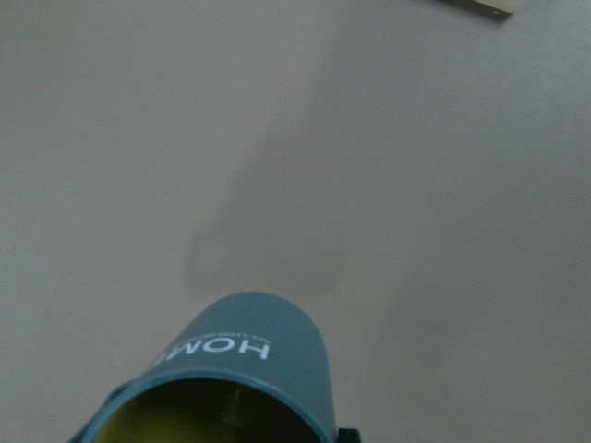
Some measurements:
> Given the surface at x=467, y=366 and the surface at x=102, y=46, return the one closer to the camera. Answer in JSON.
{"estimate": "surface at x=467, y=366"}
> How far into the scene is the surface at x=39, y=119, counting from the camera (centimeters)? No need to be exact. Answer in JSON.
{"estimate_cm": 33}
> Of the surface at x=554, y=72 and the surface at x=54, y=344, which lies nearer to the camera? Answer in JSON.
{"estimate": "surface at x=554, y=72"}
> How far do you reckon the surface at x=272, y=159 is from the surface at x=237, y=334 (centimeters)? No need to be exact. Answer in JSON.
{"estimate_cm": 17}
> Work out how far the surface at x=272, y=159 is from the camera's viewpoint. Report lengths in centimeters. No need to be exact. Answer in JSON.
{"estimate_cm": 29}
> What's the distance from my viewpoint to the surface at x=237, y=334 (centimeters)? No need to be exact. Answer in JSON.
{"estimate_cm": 14}
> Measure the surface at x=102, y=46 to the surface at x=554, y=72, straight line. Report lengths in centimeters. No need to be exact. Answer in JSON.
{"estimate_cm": 31}
